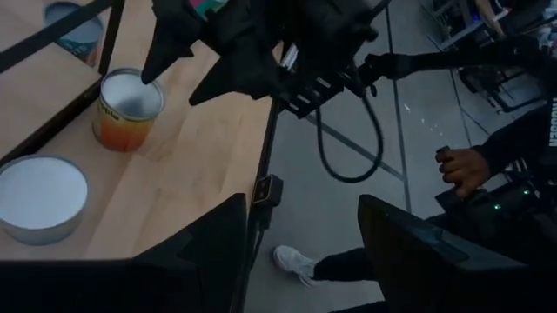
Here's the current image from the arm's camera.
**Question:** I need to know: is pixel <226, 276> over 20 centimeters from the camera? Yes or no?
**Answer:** No.

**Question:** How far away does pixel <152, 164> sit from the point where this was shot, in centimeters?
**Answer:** Somewhere near 40.6 centimeters.

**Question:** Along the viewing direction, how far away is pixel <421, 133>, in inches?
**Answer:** About 124.9 inches.

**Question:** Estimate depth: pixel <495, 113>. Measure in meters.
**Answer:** 5.000 meters from the camera.

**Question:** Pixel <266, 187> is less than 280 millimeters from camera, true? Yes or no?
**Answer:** No.

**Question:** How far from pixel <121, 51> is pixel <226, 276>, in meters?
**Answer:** They're about 0.475 meters apart.

